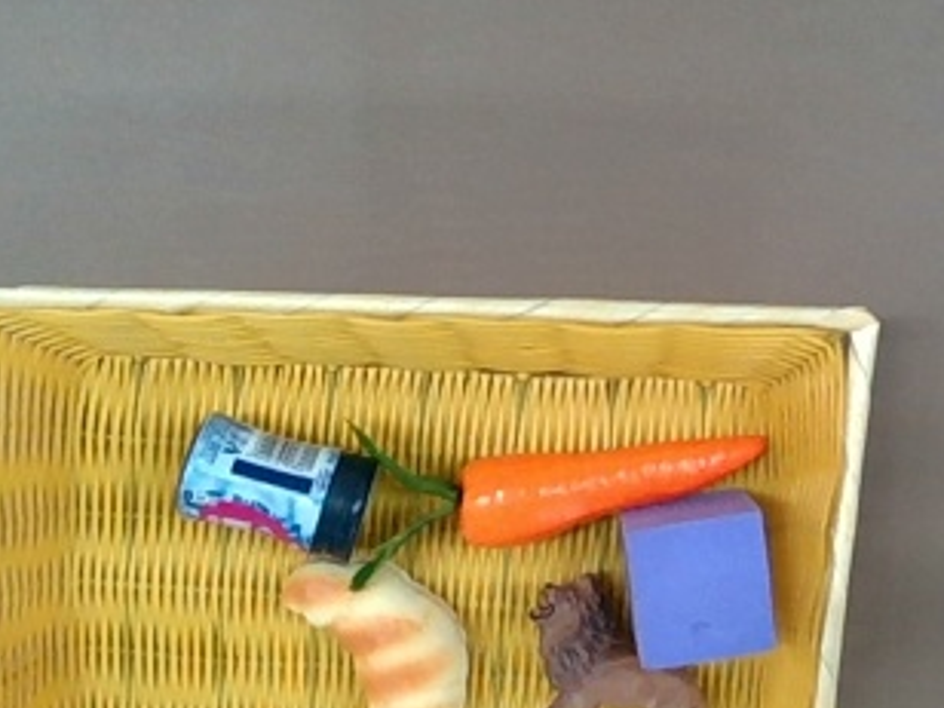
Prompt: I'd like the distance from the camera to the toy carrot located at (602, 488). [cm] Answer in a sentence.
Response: Seen from the camera, the toy carrot located at (602, 488) lies at a depth of 53.1cm.

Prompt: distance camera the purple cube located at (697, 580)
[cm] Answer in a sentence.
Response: The estimated depth of the purple cube located at (697, 580) from the camera is 50.7cm.

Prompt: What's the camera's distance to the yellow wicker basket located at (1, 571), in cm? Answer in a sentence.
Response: The yellow wicker basket located at (1, 571) has a depth from the camera of 52.4cm.

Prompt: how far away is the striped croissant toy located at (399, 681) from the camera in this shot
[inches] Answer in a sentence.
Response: The distance from the camera to the striped croissant toy located at (399, 681) is 21.0in.

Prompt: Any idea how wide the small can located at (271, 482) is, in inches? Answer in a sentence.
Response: The physical width of the small can located at (271, 482) comes out to 1.6in.

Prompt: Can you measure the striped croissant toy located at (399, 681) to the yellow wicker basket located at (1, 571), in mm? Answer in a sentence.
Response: The Euclidean distance from the striped croissant toy located at (399, 681) to the yellow wicker basket located at (1, 571) measures 183mm.

